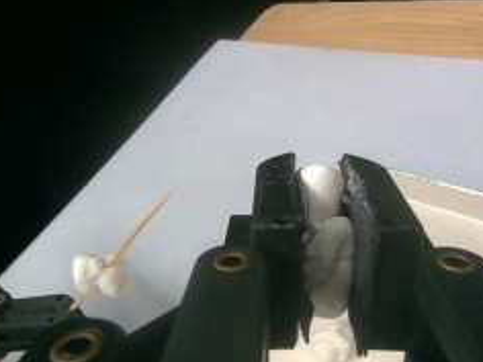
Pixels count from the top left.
Question: Distance from point (398, 74) to point (363, 226)?
A) 55 cm
B) 99 cm
C) 31 cm
Answer: C)

Question: Which one is more in the foreground, point (363, 226) or point (414, 58)?
A) point (414, 58)
B) point (363, 226)
Answer: B)

Question: If I drew a straight line from point (365, 287) to point (481, 66), how long would it be?
A) 17 cm
B) 30 cm
C) 50 cm
D) 86 cm
Answer: B)

Question: Point (262, 21) is it farther from camera than point (398, 74)?
A) Yes
B) No
Answer: A)

Question: distance from point (414, 58) to point (375, 236)?
A) 49 cm
B) 33 cm
C) 111 cm
D) 74 cm
Answer: B)

Question: How much further from the lens than point (375, 236) is point (481, 66)?
A) 23 cm
B) 41 cm
Answer: A)

Question: distance from camera to point (365, 287)?
A) 17 cm
B) 9 cm
C) 4 cm
Answer: B)

